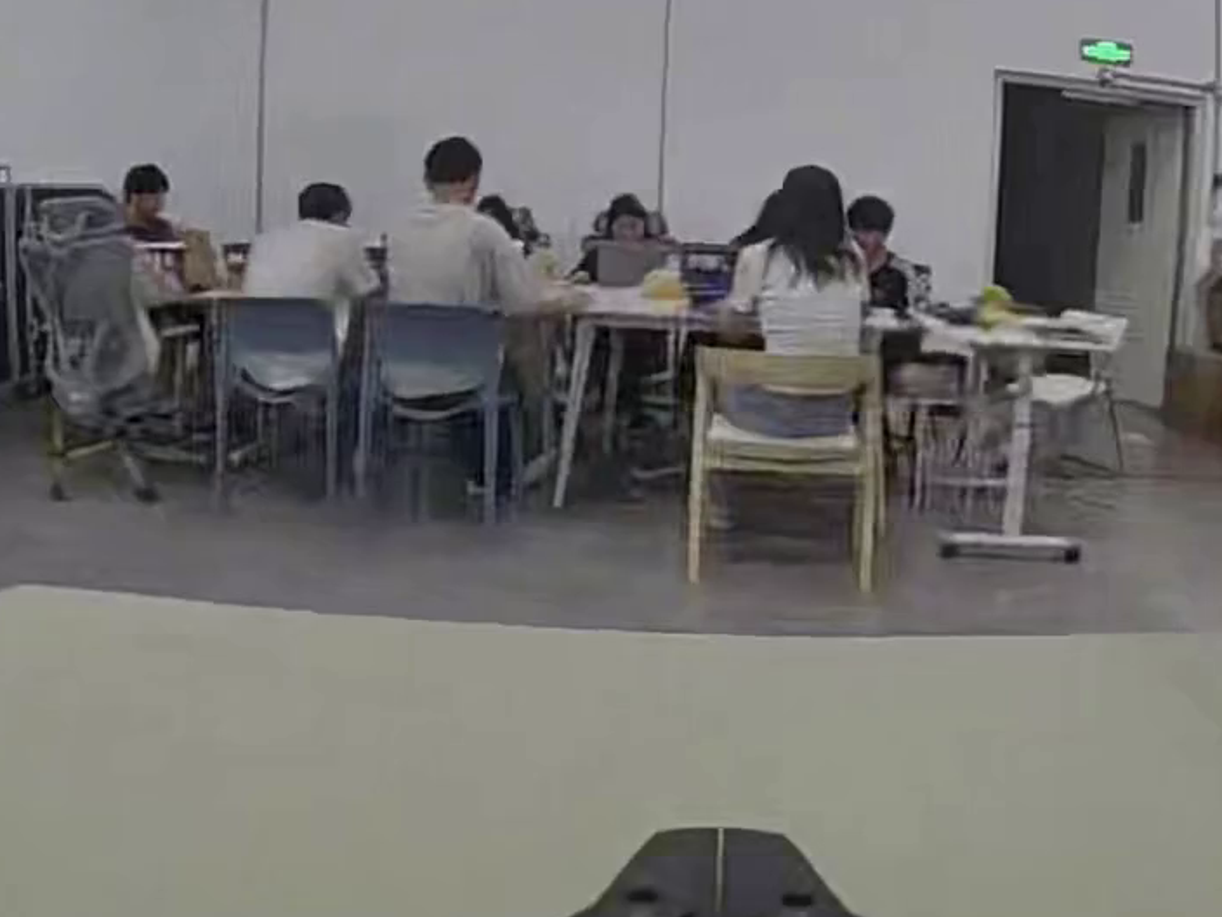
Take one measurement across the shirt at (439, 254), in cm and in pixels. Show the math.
Actual span ≈ 46.6 cm
Edges: (387, 251), (529, 260)
Apparent span = √((529 − 387)² + (260 − 251)²) = 142 px
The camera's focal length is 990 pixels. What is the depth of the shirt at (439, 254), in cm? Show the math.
Distance from the camera = focal length × actual span / apparent span = 990 × 46.6 / 142 = 324.9 cm
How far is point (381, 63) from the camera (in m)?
5.533
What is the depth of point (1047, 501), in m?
4.087
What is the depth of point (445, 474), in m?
4.002
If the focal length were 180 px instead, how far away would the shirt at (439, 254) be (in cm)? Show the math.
Distance from the camera = focal length × actual span / apparent span = 180 × 46.6 / 142 = 59.1 cm
